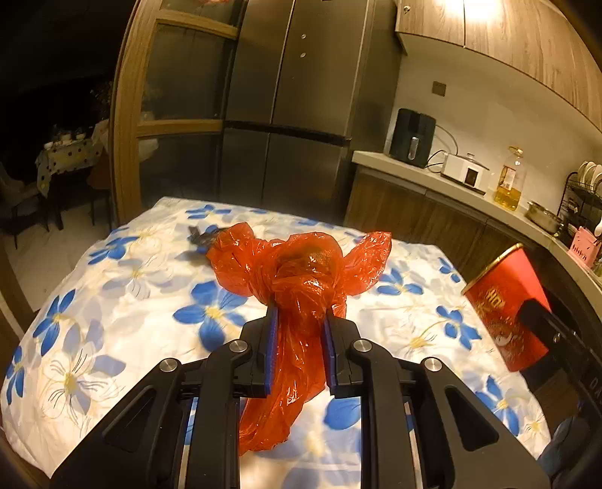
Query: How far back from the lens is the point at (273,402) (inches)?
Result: 4
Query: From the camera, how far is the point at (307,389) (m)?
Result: 0.10
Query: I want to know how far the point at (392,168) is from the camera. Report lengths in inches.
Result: 34
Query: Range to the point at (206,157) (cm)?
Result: 122
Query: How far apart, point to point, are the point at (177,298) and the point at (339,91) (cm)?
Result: 87
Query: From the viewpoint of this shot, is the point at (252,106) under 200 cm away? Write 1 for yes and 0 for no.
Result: 1
